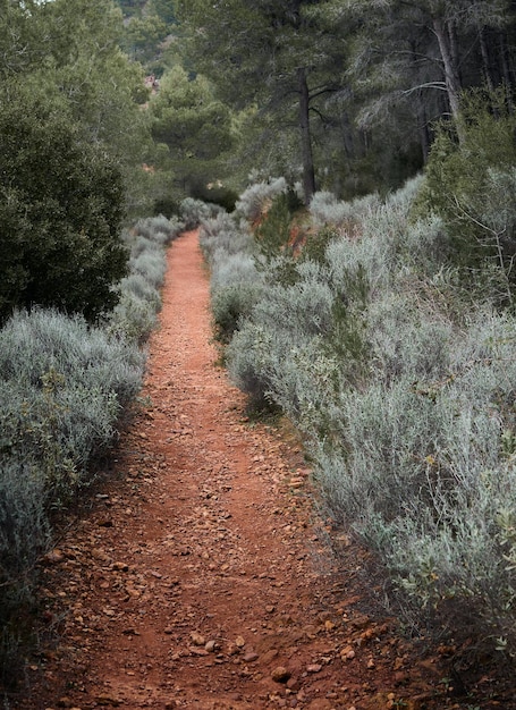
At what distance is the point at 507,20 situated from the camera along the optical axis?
39.1 ft

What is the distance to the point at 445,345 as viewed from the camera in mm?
5141

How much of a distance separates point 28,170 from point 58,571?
4.97m

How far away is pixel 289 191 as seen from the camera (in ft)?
66.3

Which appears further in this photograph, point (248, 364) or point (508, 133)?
point (508, 133)

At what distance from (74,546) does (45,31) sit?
1418 centimetres

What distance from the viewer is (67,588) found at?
3.56 m

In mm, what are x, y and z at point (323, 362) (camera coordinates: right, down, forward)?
(562, 63, 5320)

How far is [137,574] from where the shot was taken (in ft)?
12.8

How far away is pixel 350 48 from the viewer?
14.6m

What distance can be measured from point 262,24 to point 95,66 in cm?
549

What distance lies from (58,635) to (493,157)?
8499 mm

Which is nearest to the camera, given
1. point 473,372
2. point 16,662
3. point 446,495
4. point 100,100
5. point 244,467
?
point 16,662

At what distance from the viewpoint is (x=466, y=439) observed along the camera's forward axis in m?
3.16

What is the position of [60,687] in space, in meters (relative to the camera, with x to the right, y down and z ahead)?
(-0.87, 1.47, 2.75)

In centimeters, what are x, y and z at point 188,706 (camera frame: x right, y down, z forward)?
(-31, 157, 278)

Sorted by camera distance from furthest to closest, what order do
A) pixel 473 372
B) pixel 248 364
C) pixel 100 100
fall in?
pixel 100 100 > pixel 248 364 > pixel 473 372

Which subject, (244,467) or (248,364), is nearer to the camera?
(244,467)

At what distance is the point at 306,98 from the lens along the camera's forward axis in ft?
58.6

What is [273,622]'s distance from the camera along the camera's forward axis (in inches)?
134

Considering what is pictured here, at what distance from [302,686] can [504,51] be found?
16900 millimetres

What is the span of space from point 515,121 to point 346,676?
8885 mm

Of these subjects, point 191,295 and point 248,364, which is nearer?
point 248,364
